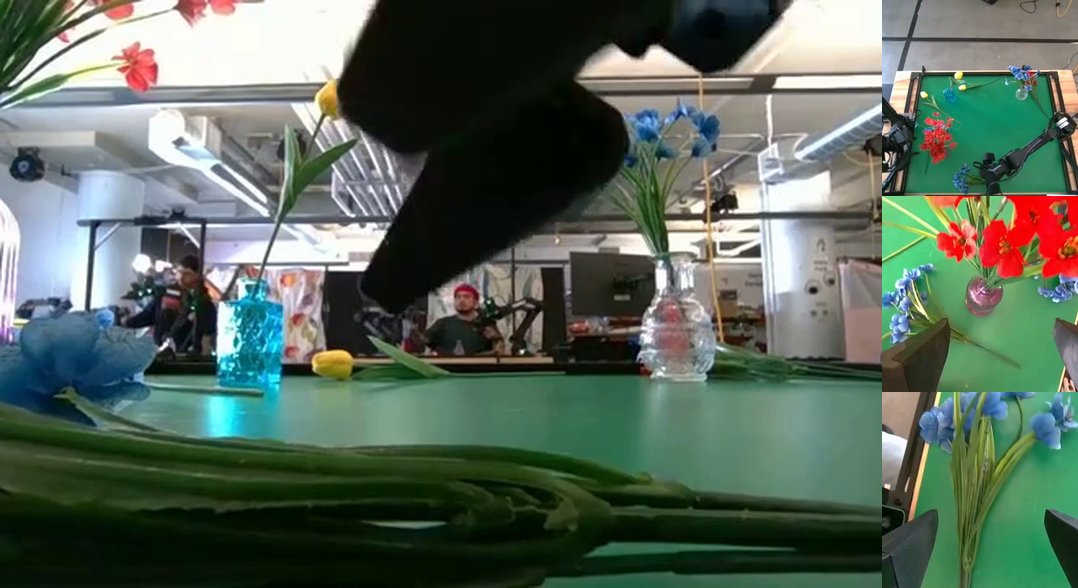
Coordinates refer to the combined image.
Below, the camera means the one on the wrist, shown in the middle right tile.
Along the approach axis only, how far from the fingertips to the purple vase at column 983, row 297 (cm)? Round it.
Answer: 15 cm
